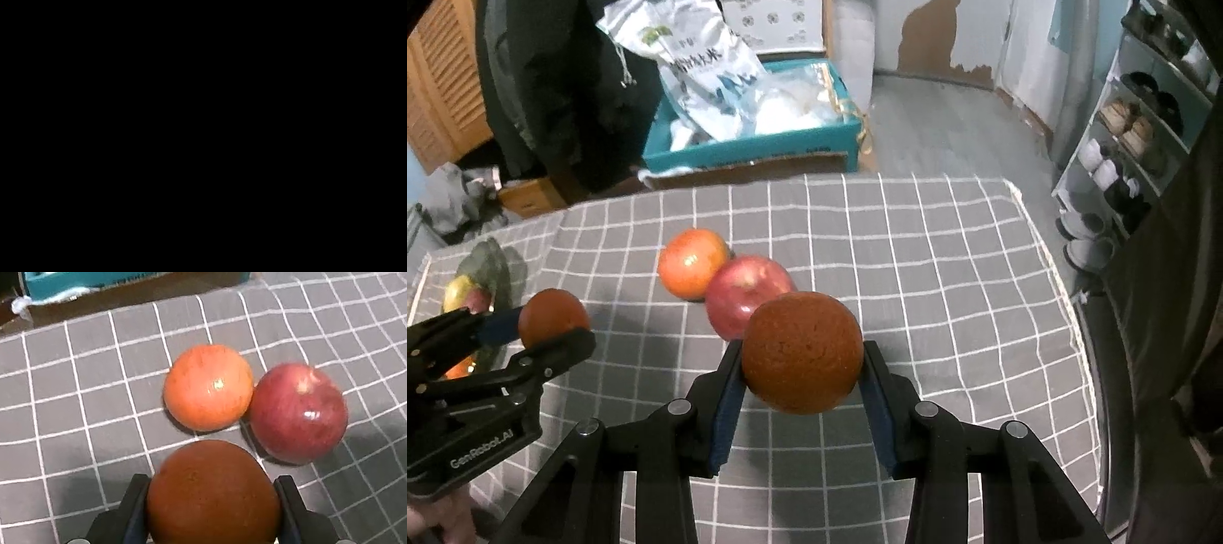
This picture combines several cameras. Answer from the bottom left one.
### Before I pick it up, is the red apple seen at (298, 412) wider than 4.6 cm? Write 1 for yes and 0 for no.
1

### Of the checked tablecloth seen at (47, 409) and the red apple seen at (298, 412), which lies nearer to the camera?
The red apple.

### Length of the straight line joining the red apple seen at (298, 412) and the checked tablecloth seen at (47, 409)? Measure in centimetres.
19.3 cm.

